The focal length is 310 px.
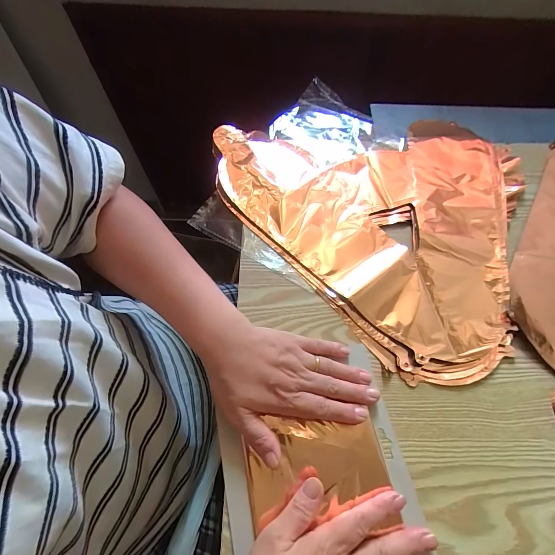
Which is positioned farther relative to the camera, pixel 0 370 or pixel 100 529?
pixel 100 529

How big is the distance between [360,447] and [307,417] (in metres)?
0.057

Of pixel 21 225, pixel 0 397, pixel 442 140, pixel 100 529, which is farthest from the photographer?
pixel 442 140

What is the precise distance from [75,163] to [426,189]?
41.4 centimetres

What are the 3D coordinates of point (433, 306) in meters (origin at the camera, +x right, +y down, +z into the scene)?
(0.177, 0.033, 0.348)

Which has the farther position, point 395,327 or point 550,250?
point 550,250

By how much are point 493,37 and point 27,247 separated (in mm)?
1079

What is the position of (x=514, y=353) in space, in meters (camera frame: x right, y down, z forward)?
(0.258, 0.083, 0.334)

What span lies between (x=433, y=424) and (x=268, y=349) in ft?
0.591

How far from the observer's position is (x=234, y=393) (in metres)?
0.272

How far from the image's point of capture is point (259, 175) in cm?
42.2

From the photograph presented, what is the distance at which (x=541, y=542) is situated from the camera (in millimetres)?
264

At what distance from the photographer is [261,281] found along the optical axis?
1.190 feet

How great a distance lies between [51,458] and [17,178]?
7.61 inches

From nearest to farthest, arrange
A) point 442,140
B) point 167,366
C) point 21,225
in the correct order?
point 21,225, point 167,366, point 442,140

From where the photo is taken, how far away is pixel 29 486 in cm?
18.7

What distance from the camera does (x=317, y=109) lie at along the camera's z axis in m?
0.495

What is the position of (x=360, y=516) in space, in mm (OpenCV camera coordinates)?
(68, 196, 252)

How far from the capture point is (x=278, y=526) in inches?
9.39

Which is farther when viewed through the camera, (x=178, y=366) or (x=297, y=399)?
(x=178, y=366)

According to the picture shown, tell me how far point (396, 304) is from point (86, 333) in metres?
0.302

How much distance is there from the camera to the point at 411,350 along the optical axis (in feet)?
1.072

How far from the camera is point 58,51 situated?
80.6cm
